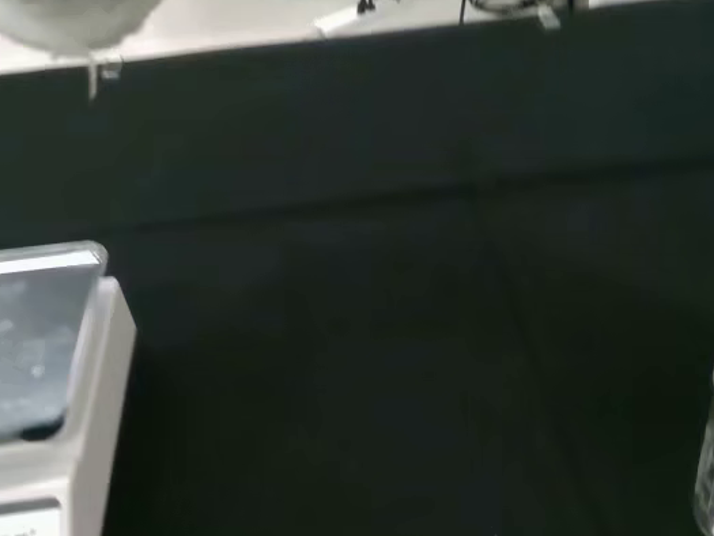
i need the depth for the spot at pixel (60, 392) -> 46.5 cm.
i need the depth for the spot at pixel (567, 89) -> 83.8 cm.
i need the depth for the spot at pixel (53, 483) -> 43.6 cm.
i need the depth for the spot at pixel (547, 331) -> 57.8 cm.
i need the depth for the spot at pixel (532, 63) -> 88.4 cm.
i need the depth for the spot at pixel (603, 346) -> 56.2 cm.
